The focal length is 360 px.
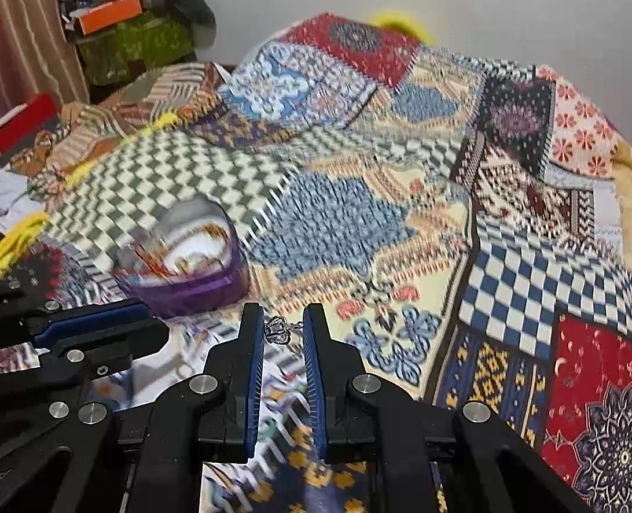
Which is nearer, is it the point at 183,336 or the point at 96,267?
the point at 183,336

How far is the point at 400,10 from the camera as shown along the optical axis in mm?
1094

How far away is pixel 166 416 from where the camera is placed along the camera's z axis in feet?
0.216

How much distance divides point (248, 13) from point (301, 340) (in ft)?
5.332

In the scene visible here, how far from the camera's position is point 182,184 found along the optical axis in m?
0.328

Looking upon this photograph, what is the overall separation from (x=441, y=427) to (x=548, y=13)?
1411 millimetres

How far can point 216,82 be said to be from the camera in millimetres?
931

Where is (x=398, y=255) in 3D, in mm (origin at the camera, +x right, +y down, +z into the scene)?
(57, 0, 241)

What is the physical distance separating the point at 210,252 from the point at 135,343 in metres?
0.117

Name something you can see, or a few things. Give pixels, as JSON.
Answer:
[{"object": "ornate ring", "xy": [277, 329]}]

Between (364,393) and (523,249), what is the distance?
242 mm

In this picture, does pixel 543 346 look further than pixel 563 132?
No

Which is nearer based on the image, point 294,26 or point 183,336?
point 183,336

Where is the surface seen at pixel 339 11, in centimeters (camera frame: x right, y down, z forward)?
(12.0, -97.1, 118.8)

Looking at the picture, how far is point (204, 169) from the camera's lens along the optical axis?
33.3 centimetres

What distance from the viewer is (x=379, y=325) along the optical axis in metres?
0.213

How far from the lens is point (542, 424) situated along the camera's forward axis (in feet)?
0.594

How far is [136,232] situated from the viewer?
0.298 meters
